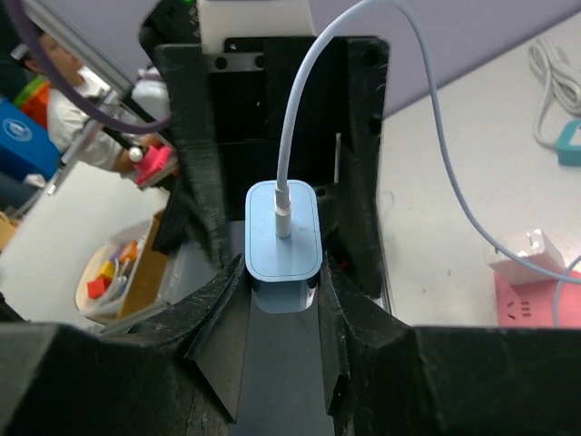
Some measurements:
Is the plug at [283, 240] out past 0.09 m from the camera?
yes
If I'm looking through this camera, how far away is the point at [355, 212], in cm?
17.2
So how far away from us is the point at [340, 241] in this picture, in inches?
7.8
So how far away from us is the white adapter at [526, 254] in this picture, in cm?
33.3
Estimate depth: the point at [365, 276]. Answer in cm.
16.5
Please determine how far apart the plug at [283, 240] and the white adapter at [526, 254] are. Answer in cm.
30.3
